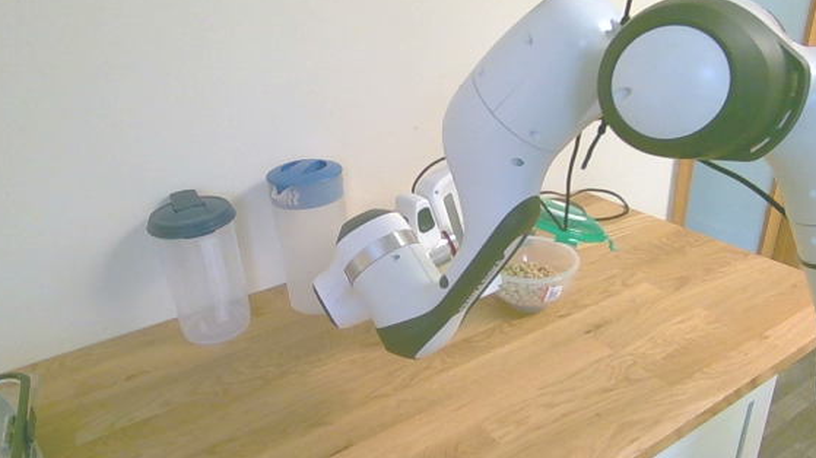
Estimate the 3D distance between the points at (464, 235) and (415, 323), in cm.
12.9
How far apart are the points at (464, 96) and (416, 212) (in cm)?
27.6
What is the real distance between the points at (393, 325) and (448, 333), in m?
0.06
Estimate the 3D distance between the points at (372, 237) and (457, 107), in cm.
20.8
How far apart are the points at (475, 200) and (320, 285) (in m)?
0.28
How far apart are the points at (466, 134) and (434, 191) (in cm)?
26.5
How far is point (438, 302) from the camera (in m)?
0.60
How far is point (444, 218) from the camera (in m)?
0.79
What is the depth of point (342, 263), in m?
0.69
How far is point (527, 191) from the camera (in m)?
0.53
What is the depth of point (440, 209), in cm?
77.4
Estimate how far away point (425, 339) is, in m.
0.63
